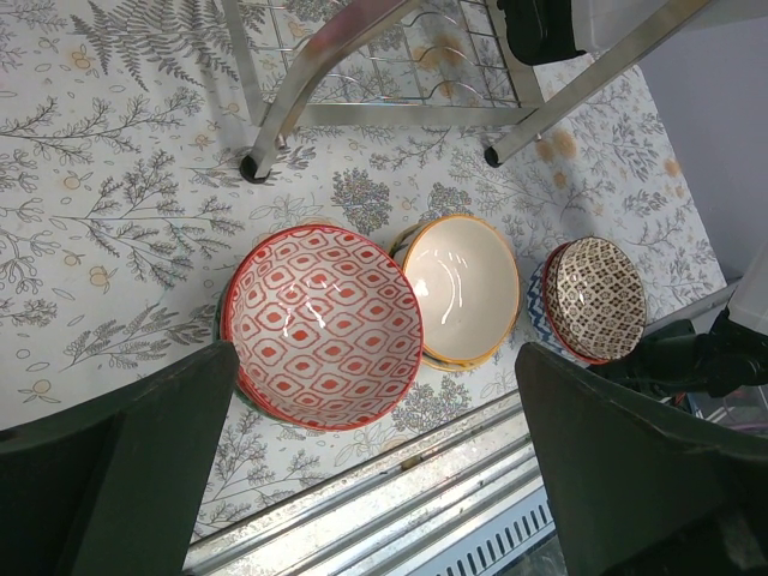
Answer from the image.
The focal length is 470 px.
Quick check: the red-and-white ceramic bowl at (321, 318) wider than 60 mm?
Yep.
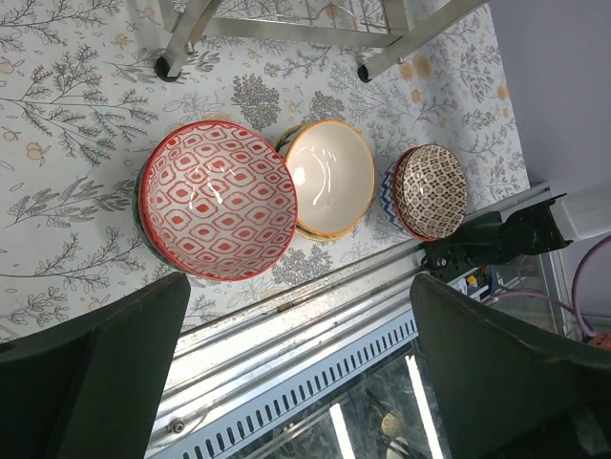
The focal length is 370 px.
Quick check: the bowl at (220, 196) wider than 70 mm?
Yep.
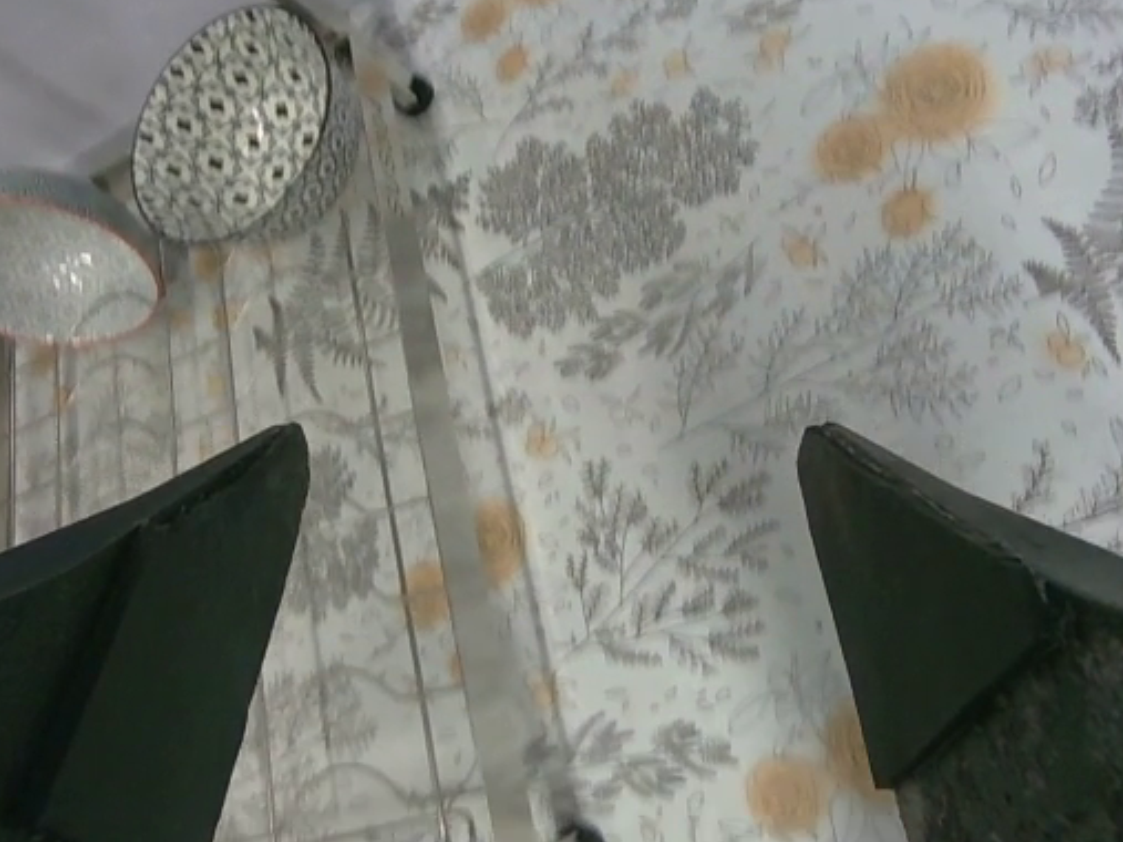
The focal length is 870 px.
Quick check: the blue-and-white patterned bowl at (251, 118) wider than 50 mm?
Yep.
